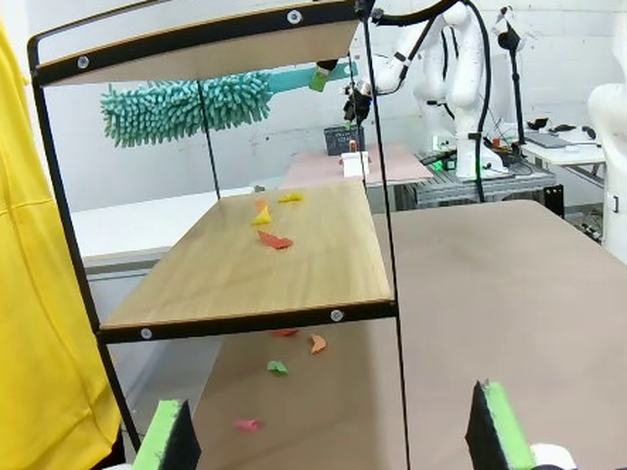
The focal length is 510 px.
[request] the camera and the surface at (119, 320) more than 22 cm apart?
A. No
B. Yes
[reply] B
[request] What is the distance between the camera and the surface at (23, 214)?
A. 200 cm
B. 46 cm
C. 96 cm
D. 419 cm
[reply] B
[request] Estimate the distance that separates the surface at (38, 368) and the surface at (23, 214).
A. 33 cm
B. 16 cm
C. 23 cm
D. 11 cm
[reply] B
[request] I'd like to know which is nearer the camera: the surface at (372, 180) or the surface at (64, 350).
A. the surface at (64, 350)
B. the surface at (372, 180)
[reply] A
